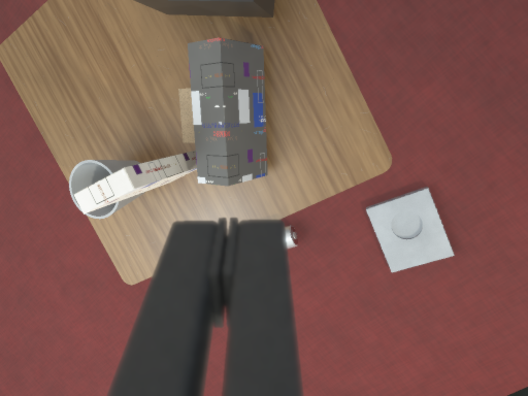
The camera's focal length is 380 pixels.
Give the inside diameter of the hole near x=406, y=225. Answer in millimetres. 33 millimetres.
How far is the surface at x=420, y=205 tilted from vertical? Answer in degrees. 90 degrees.
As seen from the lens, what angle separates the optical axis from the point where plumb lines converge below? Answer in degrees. 22 degrees.
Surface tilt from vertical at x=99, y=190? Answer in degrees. 90 degrees.
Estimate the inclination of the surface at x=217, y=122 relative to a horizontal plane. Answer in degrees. 19 degrees.
